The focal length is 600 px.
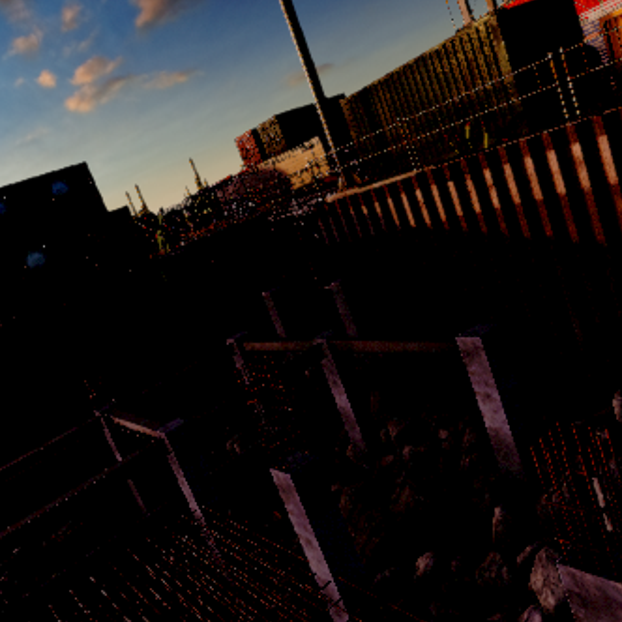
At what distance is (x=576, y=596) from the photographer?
18.6 ft

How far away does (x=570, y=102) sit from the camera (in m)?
14.0

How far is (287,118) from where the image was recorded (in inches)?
1526

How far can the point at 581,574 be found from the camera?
5.50m

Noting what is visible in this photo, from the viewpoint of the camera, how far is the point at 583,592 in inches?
220

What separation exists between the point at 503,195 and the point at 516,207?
377 millimetres

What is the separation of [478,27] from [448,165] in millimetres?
2914

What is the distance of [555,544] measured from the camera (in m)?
11.0

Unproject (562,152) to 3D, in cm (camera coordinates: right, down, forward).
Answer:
(484, -304, 1196)

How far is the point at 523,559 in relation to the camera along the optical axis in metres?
11.1

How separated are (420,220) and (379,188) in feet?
4.80

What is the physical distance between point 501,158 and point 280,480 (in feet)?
26.8

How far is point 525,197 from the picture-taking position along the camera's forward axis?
12913 mm

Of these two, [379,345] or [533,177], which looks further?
[379,345]

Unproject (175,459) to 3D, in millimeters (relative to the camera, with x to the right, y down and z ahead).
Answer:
(-3114, 3422, 13493)

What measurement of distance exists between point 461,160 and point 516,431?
5971mm

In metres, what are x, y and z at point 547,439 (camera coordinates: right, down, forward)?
(5.15, 2.82, 13.39)

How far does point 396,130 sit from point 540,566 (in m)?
11.3

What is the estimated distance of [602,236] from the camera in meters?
12.0
